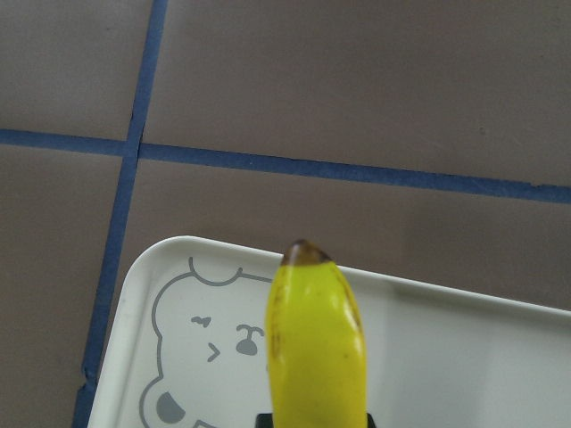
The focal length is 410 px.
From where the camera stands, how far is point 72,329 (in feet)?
0.783

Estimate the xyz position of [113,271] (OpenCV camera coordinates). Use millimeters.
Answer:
(-101, 32, 243)

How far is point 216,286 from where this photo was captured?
0.234 meters

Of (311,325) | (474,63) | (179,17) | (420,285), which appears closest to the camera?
(311,325)

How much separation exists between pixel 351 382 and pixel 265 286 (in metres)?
0.111

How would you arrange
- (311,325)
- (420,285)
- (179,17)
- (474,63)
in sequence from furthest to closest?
(179,17) → (474,63) → (420,285) → (311,325)

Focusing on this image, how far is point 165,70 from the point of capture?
261 millimetres

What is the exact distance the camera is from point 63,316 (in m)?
0.240

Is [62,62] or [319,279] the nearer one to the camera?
[319,279]

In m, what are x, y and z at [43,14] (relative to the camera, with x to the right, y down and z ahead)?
(-0.162, -0.135, 0.275)

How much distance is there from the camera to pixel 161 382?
22.8cm

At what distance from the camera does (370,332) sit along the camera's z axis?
0.223 metres

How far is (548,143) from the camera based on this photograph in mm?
234

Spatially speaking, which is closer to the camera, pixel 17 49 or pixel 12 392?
pixel 12 392

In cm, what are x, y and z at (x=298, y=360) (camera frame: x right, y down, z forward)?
(0.4, 4.2, 12.1)

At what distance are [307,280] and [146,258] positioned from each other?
0.426 ft

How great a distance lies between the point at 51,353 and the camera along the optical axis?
23.7cm

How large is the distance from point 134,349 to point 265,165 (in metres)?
0.128

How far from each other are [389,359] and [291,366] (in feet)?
0.387

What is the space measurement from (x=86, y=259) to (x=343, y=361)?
0.182m

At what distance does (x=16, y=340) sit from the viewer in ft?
0.787

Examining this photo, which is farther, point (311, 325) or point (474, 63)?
point (474, 63)

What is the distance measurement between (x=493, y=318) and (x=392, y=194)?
0.085 m
